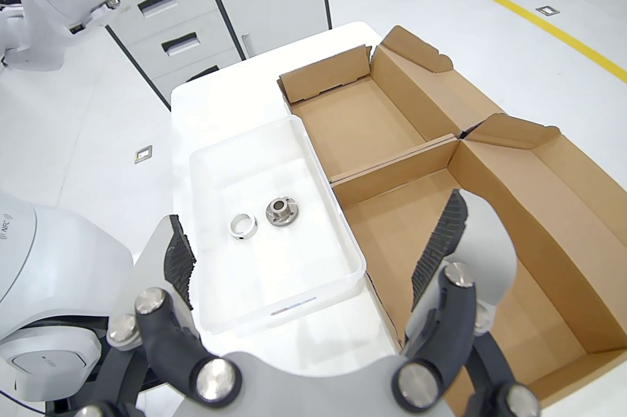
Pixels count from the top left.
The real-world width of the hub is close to 5.6 centimeters.
